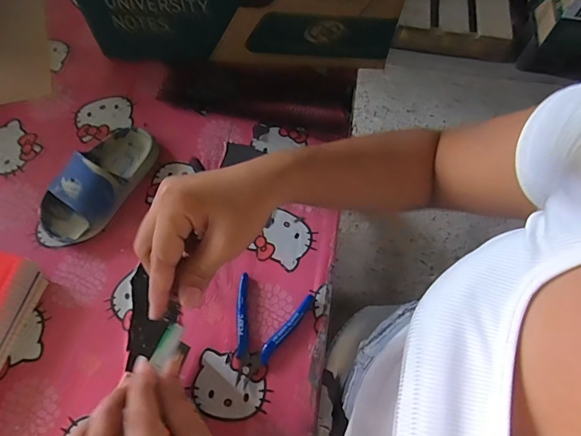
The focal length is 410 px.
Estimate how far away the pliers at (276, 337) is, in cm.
46.7
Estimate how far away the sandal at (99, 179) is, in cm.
52.4
